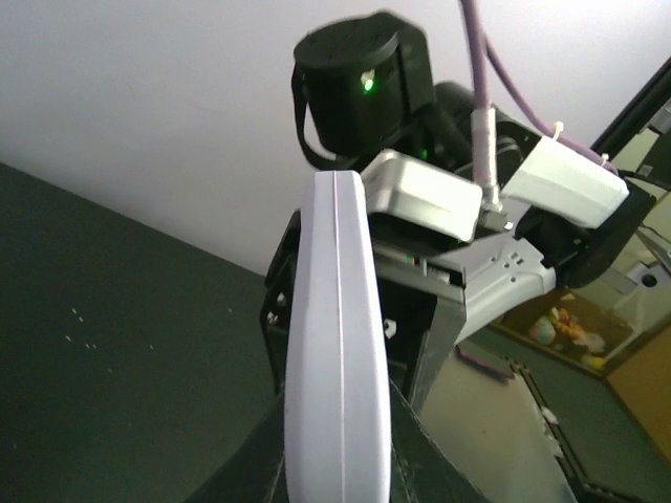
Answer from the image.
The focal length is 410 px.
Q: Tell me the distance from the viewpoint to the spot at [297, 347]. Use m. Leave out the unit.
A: 0.070
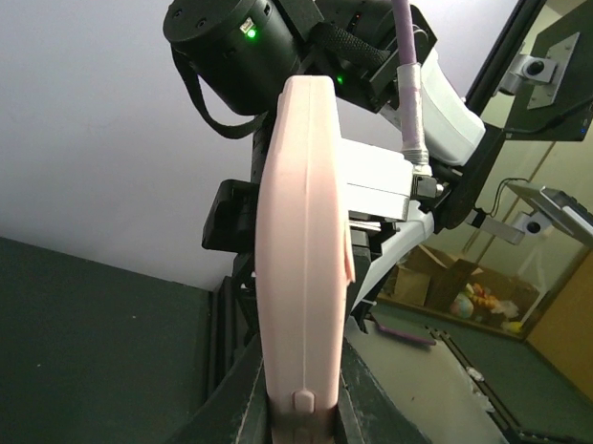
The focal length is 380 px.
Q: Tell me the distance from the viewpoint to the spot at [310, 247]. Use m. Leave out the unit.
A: 0.060
